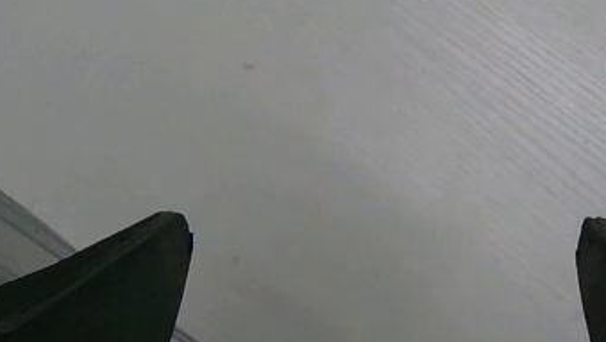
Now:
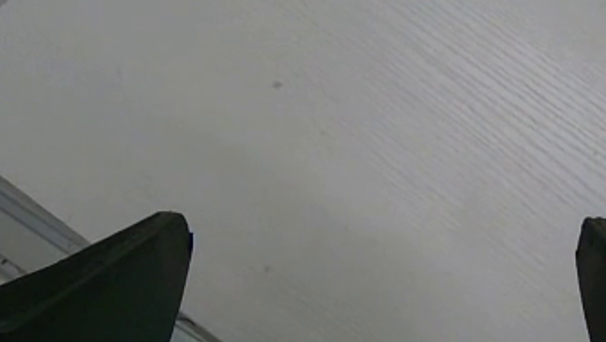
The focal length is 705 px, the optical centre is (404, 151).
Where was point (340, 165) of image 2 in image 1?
[314, 152]
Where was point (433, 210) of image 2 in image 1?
[412, 200]
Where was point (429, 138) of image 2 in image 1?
[409, 124]
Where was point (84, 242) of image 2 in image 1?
[50, 230]
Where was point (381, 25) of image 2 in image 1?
[359, 4]
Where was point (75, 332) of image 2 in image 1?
on the gripper
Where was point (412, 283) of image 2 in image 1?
[388, 277]
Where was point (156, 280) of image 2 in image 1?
on the gripper
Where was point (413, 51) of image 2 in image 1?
[393, 31]
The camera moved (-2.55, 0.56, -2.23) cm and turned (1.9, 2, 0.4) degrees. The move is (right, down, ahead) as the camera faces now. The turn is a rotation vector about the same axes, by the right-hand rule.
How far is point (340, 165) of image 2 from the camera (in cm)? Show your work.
Same point in image 1: (314, 152)
Lens distortion: small
Corrected for the turn = (314, 152) rotated by (-1.9, -2, -0.4) degrees = (289, 176)
Shift in x = 289 - 340 = -51 px
Pixels from centre = 289 - 404 = -115 px
Depth = (focal length · move right - pixels from centre · move ahead) / shift = (705 · (-2.55) - (-115) · (-2.23)) / (-51) = (-1797.75 - 256.45) / (-51) = -2054.2 / (-51) = 40.3 cm
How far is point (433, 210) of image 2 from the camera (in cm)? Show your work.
Same point in image 1: (412, 200)
Lens distortion: small
Corrected for the turn = (412, 200) rotated by (-1.9, -2, -0.4) degrees = (388, 224)
Shift in x = 388 - 433 = -45 px
Pixels from centre = 388 - 404 = -16 px
Depth = (focal length · move right - pixels from centre · move ahead) / shift = (705 · (-2.55) - (-16) · (-2.23)) / (-45) = (-1797.75 - 35.68) / (-45) = -1833.43 / (-45) = 40.7 cm
